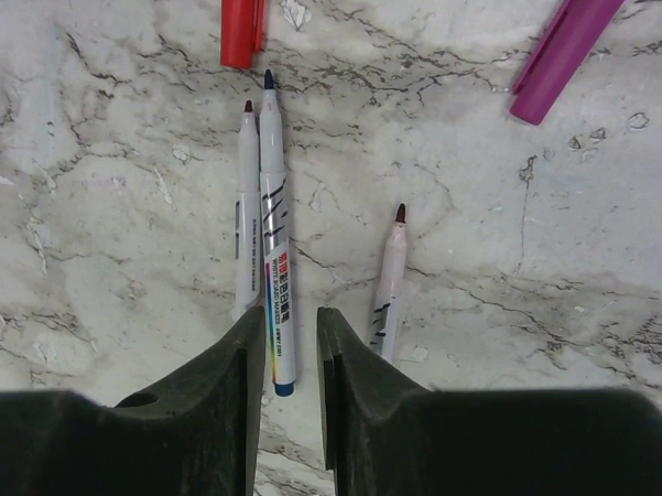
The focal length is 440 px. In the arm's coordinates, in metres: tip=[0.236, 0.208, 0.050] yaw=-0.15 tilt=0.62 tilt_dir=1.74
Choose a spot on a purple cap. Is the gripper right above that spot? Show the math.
Purple cap: at (585, 15)
Where the gripper would land: (312, 279)
Error right in the picture ≈ 0.085 m
Error up in the picture ≈ 0.093 m
Picture right, in the arm's axes = (cos(yaw), sin(yaw)) = (cos(-0.15), sin(-0.15)) = (0.989, -0.149)
Picture up, in the arm's axes = (-sin(yaw), cos(yaw)) = (0.149, 0.989)
Move = error right · picture right + error up · picture up = 0.085 · (0.989, -0.149) + 0.093 · (0.149, 0.989) = (0.098, 0.079) m
New position = tip + move = (0.236, 0.208) + (0.098, 0.079) = (0.334, 0.287) m
Length of the move = √(0.098² + 0.079²) = 0.126 m
Lined up (within 0.02 m)? 0.126 ≥ 0.02, so no
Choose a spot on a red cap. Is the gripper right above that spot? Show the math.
Red cap: at (247, 44)
Where the gripper would land: (312, 279)
Error right in the picture ≈ -0.021 m
Error up in the picture ≈ 0.089 m
Picture right, in the arm's axes = (cos(yaw), sin(yaw)) = (cos(-0.15), sin(-0.15)) = (0.989, -0.149)
Picture up, in the arm's axes = (-sin(yaw), cos(yaw)) = (0.149, 0.989)
Move = error right · picture right + error up · picture up = -0.021 · (0.989, -0.149) + 0.089 · (0.149, 0.989) = (-0.008, 0.091) m
New position = tip + move = (0.236, 0.208) + (-0.008, 0.091) = (0.228, 0.299) m
Length of the move = √((-0.008)² + 0.091²) = 0.091 m
Lined up (within 0.02 m)? 0.091 ≥ 0.02, so no
